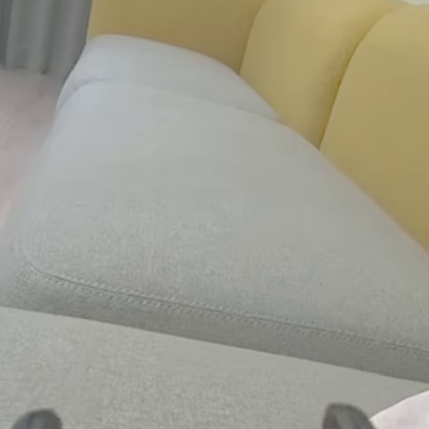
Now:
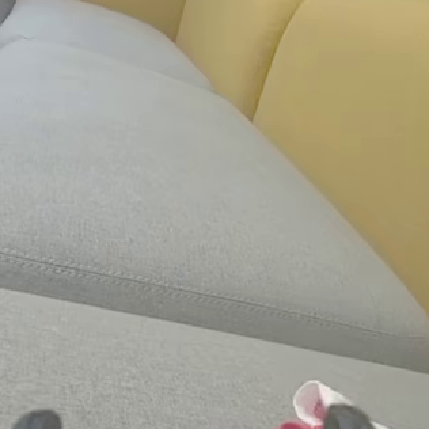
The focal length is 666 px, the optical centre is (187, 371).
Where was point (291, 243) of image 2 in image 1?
[368, 271]
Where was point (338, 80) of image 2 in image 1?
[408, 107]
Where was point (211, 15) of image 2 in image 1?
[275, 47]
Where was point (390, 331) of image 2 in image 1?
out of view
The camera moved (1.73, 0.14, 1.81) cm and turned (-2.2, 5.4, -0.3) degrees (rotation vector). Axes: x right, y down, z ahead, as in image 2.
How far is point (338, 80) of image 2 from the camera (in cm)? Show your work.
In image 1: (408, 107)
Lens distortion: small
With the camera's turn undone = (408, 107) rotated by (2.2, -5.4, 0.3) degrees = (345, 85)
Disparity in x = 345 − 338 = 7 px, too small to triangulate
Estimated depth ≈ 116.2 cm
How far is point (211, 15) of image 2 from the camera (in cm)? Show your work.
In image 1: (275, 47)
Lens distortion: small
With the camera's turn undone = (275, 47) rotated by (2.2, -5.4, 0.3) degrees = (215, 18)
Disparity in x = 215 − 211 = 4 px, too small to triangulate
Estimated depth ≈ 208.7 cm
